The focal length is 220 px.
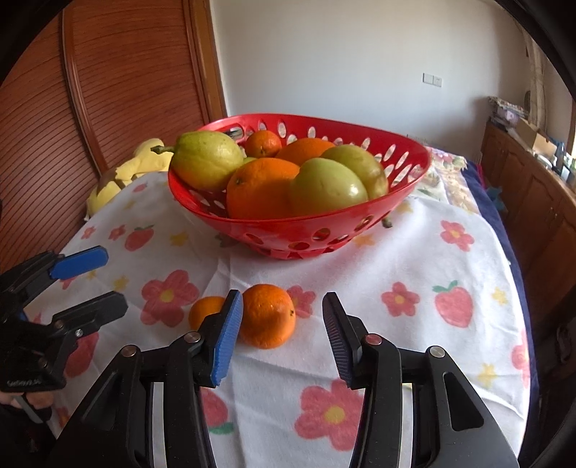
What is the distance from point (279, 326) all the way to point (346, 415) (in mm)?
80

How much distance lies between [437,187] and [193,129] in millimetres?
1221

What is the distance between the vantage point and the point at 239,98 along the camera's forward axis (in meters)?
1.89

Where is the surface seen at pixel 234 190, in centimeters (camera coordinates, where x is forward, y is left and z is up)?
(16.7, 3.7, 3.7)

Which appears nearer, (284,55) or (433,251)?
(433,251)

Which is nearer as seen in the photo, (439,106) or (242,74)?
(439,106)

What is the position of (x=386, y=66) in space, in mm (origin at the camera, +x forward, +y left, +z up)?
(1218, -832, 1368)

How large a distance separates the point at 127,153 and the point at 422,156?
38.45 inches

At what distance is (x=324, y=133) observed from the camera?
0.893 ft

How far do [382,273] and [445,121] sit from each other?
1993mm

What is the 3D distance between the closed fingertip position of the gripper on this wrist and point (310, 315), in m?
0.05

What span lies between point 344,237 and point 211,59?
229.0 cm

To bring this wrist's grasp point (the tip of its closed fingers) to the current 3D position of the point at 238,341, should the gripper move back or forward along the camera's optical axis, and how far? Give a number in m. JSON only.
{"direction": "forward", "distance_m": 0.025}

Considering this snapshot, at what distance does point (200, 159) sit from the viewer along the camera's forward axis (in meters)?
0.17

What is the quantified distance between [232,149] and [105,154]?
80.2 cm

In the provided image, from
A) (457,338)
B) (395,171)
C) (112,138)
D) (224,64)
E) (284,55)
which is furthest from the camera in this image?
(224,64)

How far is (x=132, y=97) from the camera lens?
24.43 inches

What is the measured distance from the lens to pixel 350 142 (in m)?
0.26

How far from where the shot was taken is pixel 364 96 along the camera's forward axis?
1494 mm

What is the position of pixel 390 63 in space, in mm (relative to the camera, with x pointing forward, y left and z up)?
(1187, -854, 1384)

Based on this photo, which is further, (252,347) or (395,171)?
(395,171)

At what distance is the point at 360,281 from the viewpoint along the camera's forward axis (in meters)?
0.18

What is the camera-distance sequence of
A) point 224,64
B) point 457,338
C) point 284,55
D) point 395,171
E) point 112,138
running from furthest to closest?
point 224,64, point 284,55, point 112,138, point 395,171, point 457,338

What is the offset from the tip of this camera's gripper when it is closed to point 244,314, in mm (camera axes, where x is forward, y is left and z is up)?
(1, 24, -11)

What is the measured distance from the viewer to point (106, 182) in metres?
0.49

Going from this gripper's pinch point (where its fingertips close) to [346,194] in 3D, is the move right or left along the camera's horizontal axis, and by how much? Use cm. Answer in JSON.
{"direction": "right", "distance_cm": 3.6}

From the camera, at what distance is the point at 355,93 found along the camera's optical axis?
1.50 meters
